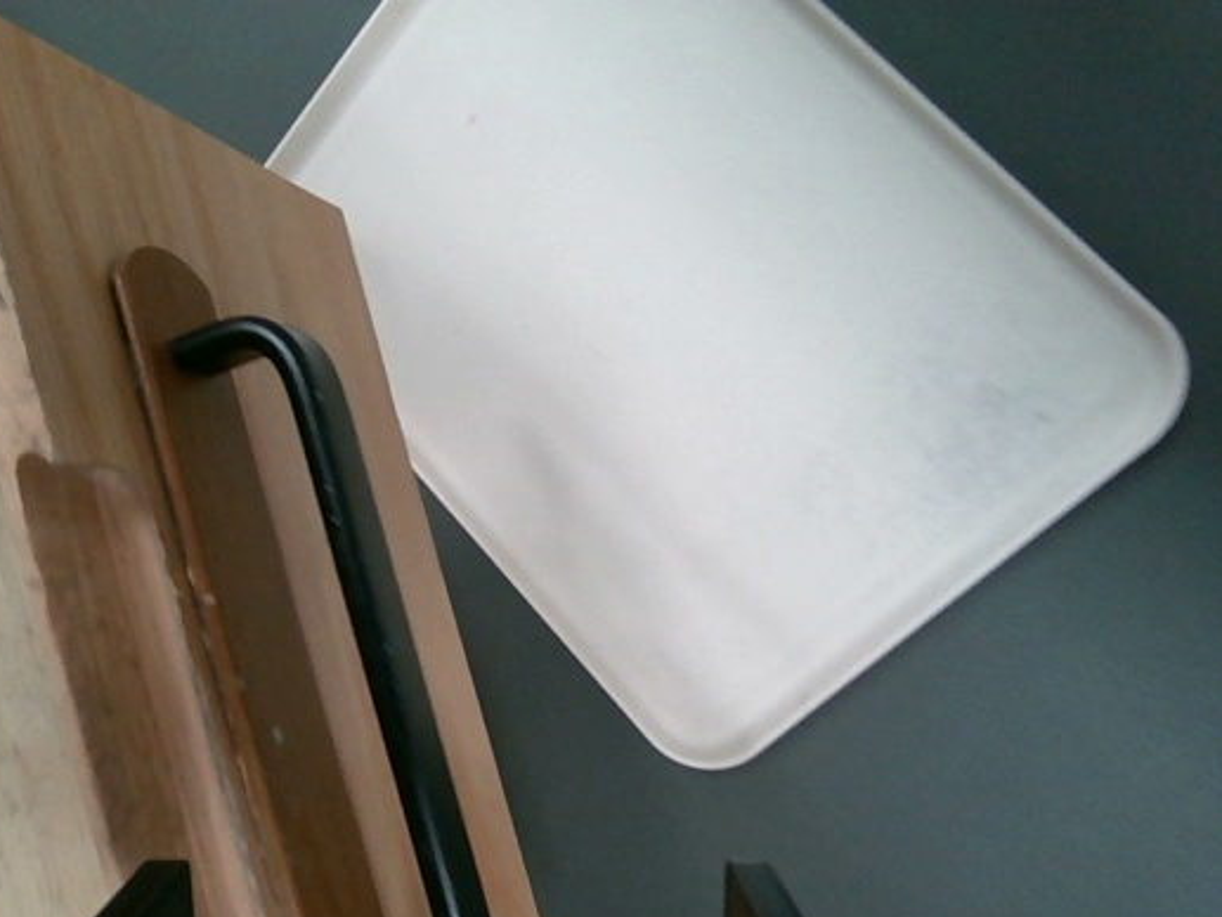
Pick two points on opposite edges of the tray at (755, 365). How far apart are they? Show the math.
Actual size ≈ 27.4 cm
Edges: (445, 505), (917, 93)
Apparent size = √((917 − 445)² + (505 − 93)²) = 627 px
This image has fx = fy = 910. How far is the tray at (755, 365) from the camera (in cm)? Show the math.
Depth = focal length × actual size / apparent size = 910 × 27.4 / 627 = 39.8 cm
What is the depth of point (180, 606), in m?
0.186
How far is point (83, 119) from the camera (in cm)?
19.8
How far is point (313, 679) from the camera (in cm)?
21.1
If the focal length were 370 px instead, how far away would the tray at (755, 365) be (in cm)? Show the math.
Depth = focal length × actual size / apparent size = 370 × 27.4 / 627 = 16.2 cm
